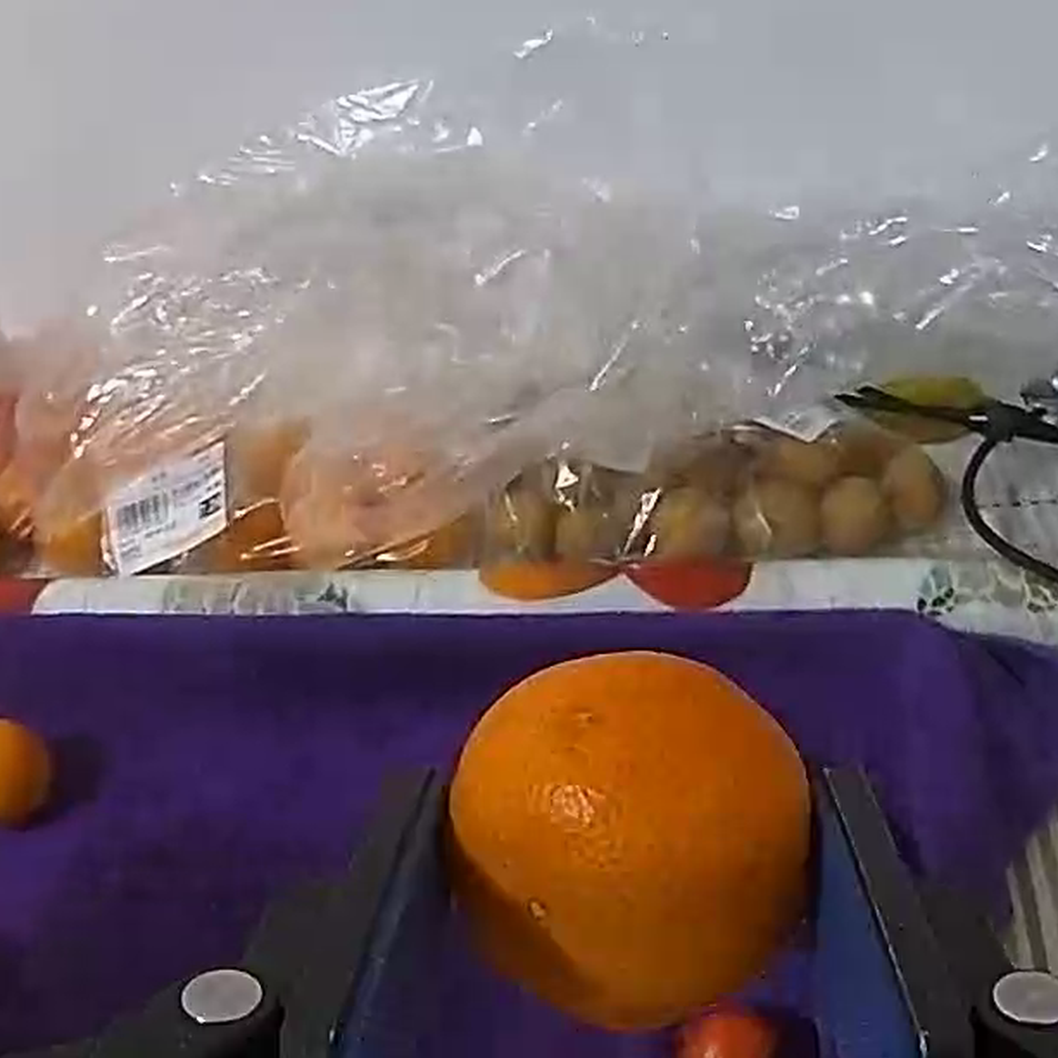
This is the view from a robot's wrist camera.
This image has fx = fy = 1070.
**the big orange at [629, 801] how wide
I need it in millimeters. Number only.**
36

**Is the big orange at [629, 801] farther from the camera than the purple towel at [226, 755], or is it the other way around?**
purple towel

